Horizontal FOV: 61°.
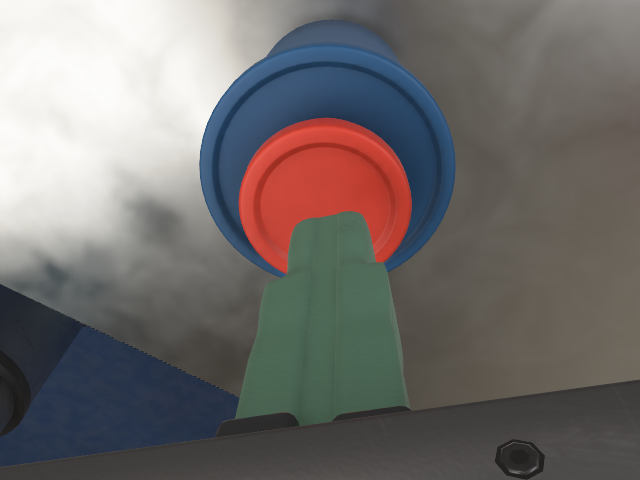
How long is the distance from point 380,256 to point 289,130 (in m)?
0.05

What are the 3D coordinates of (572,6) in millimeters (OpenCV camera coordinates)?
(130, -120, 280)

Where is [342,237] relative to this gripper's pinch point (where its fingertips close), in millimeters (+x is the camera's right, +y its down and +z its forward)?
(1, -2, -20)

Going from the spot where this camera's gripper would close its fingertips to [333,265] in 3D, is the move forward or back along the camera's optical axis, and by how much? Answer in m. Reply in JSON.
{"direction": "back", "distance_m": 0.029}

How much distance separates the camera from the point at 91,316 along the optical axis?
38.4cm

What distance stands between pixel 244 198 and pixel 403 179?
51 millimetres

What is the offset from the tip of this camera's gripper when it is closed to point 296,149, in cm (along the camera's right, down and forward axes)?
(-1.1, -3.0, 1.5)

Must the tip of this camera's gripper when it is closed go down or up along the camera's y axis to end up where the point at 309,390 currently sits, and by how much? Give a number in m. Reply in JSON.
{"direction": "down", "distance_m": 0.023}

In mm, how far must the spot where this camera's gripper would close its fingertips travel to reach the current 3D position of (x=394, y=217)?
33

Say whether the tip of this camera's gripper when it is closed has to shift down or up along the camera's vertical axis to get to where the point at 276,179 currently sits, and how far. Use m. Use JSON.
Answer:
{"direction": "up", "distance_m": 0.021}

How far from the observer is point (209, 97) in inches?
12.13

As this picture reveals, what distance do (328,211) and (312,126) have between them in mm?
29

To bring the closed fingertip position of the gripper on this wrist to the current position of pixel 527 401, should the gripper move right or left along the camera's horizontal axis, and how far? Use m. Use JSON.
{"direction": "right", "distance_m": 0.019}

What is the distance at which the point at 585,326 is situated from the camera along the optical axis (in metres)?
0.38

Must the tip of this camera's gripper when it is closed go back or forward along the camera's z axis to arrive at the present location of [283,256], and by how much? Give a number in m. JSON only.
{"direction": "forward", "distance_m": 0.034}

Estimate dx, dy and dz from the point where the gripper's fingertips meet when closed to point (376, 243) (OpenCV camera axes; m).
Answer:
(0.015, 0.000, 0.031)

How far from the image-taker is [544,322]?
37.4 centimetres

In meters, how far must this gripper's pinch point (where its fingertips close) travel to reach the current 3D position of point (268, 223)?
0.04

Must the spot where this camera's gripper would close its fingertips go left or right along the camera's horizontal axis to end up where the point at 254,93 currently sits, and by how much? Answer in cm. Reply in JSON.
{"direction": "left", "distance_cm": 2.7}

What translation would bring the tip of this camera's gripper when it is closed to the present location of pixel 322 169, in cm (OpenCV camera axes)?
(-0.3, -2.4, 2.0)
